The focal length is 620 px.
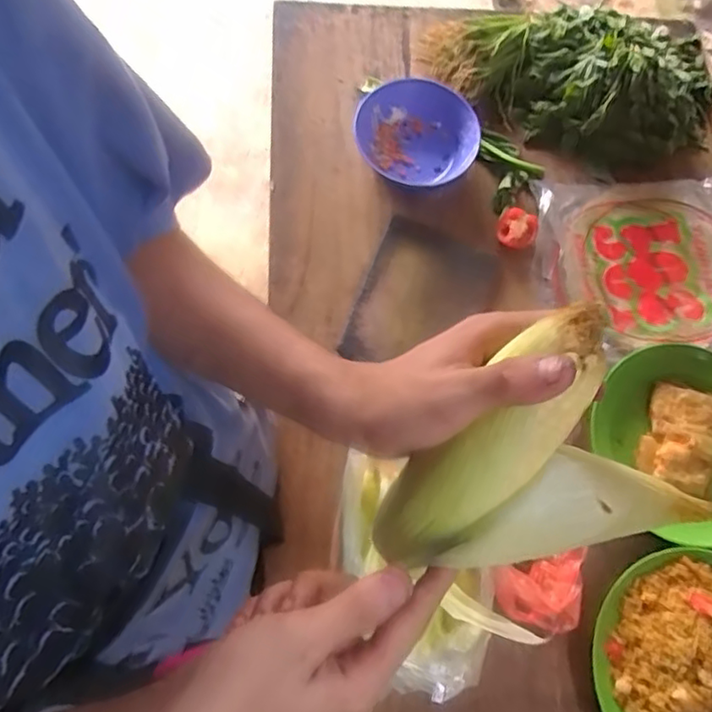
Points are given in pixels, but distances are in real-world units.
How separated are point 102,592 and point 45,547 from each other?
0.037 m

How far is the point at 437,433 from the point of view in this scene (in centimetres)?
28.2

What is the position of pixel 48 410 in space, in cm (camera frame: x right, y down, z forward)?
(-12.4, 2.2, 25.9)

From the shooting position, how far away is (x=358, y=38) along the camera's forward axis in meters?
0.832

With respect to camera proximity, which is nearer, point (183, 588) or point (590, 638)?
point (183, 588)

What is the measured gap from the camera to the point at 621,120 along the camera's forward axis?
0.743m

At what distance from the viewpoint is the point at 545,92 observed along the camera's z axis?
2.562ft

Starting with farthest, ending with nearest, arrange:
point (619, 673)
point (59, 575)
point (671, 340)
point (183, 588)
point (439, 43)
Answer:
1. point (439, 43)
2. point (671, 340)
3. point (619, 673)
4. point (183, 588)
5. point (59, 575)

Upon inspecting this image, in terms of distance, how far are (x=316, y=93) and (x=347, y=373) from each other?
0.597m

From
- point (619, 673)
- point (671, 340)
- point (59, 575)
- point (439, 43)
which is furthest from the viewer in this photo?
point (439, 43)

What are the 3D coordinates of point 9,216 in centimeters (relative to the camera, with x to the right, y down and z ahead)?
(-12.2, -4.9, 22.5)

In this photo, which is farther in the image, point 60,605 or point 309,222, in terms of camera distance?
point 309,222

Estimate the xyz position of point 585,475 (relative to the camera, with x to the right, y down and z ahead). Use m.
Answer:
(0.113, 0.059, 0.302)

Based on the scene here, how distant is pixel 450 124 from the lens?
76.4cm

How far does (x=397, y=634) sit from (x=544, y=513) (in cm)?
9.0

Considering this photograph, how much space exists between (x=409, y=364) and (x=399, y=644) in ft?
0.429

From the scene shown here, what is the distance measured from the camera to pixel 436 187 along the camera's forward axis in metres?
0.743

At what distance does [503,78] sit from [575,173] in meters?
0.155

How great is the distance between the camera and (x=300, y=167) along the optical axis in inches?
29.85

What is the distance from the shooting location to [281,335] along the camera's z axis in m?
0.340

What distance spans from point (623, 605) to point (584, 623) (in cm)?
4.4

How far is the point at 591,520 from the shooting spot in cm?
29.7

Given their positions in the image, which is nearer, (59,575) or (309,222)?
(59,575)
